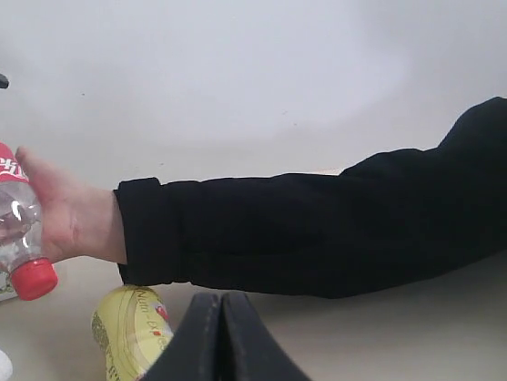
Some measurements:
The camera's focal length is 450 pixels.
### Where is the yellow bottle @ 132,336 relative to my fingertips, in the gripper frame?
Left 60 millimetres, down 137 millimetres, forward 177 millimetres.

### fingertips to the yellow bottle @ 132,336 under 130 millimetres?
No.

